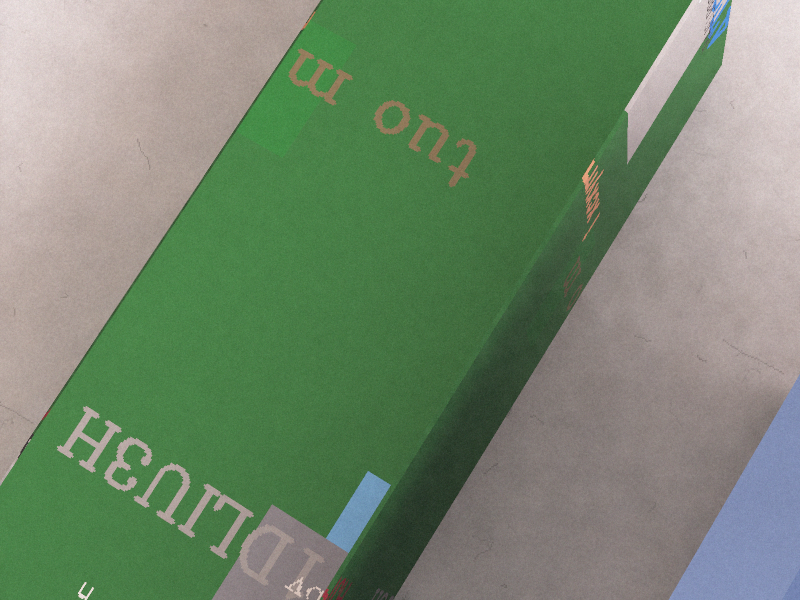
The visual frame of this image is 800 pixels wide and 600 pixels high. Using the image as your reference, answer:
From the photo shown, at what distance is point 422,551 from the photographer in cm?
34.8

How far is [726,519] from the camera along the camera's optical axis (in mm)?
225

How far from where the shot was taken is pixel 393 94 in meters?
0.304

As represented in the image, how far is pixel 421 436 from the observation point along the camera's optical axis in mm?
286

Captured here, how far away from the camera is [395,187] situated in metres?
0.299

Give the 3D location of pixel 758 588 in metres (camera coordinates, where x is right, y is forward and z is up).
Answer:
(0.052, 0.222, -0.041)

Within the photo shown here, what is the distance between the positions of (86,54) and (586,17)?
148 millimetres

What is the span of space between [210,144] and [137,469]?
115mm

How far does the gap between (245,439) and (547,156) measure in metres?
0.079

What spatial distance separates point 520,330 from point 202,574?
0.266ft

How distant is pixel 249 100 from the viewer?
15.13 inches

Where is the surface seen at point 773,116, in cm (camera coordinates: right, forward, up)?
(8.8, 36.5, 4.3)

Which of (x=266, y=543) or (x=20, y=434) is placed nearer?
(x=266, y=543)

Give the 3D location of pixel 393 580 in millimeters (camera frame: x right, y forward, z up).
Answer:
(-1, 334, -61)

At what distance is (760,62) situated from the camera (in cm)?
36.9

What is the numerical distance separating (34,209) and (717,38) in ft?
0.559

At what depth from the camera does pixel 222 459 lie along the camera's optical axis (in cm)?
29.0

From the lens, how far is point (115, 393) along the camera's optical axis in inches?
11.66

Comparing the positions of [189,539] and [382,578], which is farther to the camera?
[382,578]

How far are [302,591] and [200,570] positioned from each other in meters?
0.020

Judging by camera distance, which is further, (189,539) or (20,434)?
(20,434)

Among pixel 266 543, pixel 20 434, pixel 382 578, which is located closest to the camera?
pixel 266 543

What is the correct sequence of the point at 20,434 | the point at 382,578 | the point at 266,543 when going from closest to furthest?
the point at 266,543
the point at 382,578
the point at 20,434
